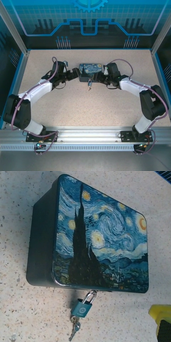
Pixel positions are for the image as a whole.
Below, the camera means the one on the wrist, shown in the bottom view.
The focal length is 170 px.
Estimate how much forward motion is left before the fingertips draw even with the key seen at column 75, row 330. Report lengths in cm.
11.8 cm or so.
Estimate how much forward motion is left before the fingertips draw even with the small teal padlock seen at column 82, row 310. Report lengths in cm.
12.3 cm or so.
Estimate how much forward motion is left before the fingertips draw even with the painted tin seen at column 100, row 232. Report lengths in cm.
14.3 cm or so.
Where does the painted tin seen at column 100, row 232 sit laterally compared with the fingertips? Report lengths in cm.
Close to 3.5 cm to the right.
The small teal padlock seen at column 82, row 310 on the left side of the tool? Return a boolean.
false
